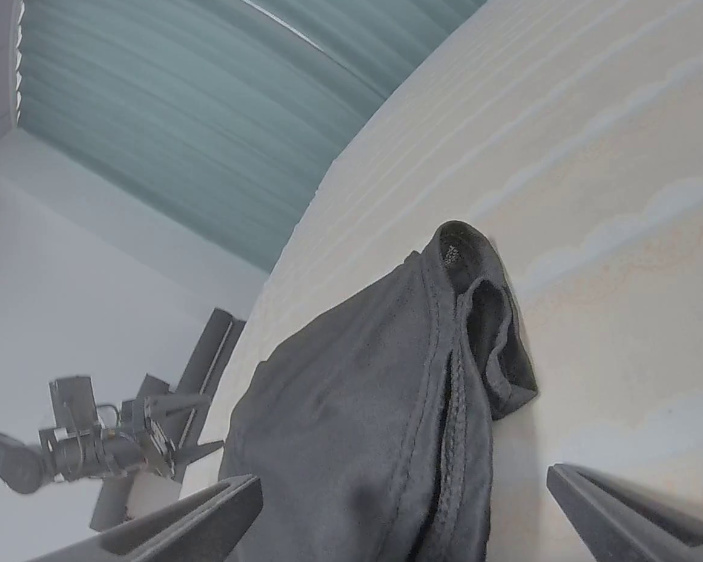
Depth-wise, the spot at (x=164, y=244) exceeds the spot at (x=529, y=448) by 210.1 centimeters.
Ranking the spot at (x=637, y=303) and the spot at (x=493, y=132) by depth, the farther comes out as the spot at (x=493, y=132).
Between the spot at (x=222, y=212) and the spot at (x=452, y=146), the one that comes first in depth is the spot at (x=452, y=146).
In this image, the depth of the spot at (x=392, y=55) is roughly 128.6 centimeters.
